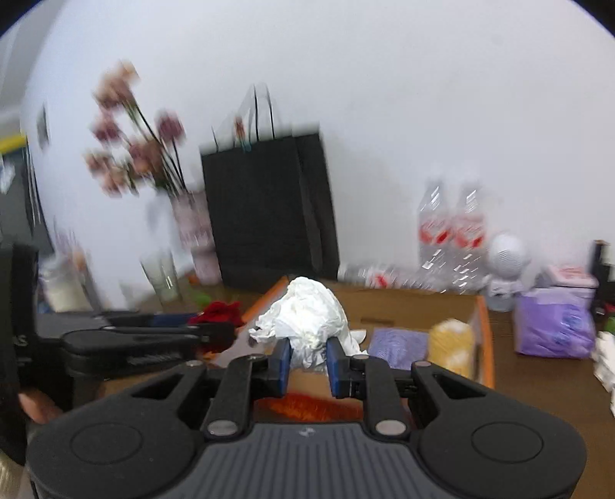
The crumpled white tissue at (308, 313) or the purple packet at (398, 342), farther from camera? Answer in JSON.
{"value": "purple packet"}
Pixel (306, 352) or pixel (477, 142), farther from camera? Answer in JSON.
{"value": "pixel (477, 142)"}
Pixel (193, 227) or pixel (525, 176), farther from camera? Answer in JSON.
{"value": "pixel (193, 227)"}
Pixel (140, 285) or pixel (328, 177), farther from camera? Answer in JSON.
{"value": "pixel (140, 285)"}
